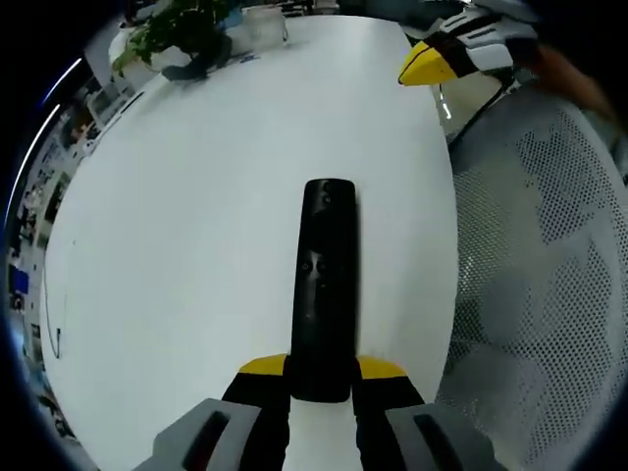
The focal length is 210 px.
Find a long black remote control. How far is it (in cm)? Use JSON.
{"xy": [321, 360], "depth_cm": 10.3}
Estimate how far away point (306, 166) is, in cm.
17.1
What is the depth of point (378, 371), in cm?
8.1
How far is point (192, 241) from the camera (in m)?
0.153
